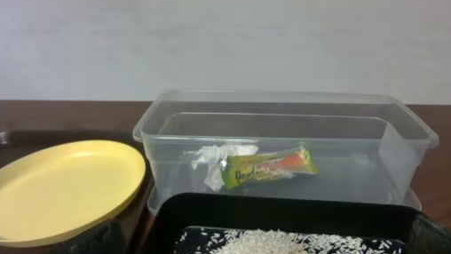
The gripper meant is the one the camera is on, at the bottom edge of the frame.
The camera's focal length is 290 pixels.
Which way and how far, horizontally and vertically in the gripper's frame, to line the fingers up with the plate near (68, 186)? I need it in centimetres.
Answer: left by 24.6 cm and down by 13.7 cm
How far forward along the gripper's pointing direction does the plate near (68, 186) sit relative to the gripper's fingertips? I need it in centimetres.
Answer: ~23.2 cm
